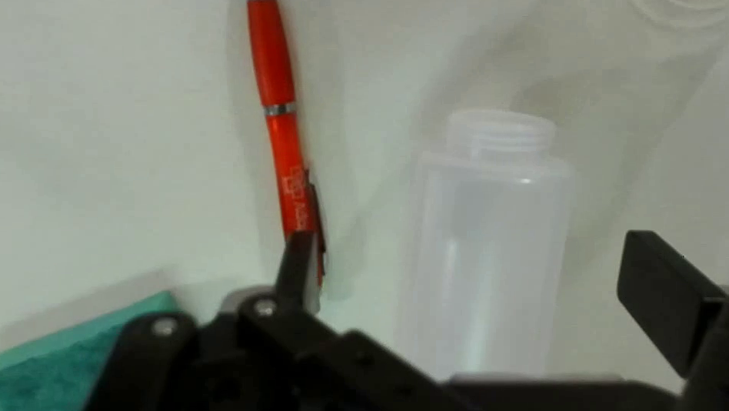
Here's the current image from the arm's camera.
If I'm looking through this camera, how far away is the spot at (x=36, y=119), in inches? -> 8.4
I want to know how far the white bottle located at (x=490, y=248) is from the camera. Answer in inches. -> 8.6
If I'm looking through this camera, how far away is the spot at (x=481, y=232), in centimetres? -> 21.7
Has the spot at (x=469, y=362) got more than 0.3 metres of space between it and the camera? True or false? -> False
